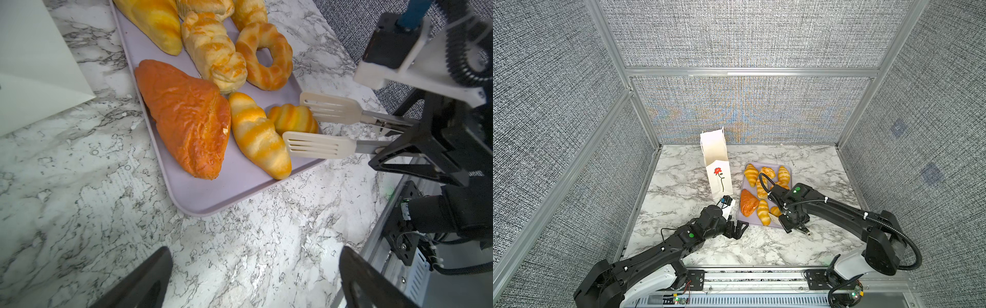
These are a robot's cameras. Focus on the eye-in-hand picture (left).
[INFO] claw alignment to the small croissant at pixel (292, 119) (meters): right: 0.06, then up: 0.02
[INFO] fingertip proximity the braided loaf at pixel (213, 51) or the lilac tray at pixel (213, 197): lilac tray
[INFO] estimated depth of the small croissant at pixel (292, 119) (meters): 0.25
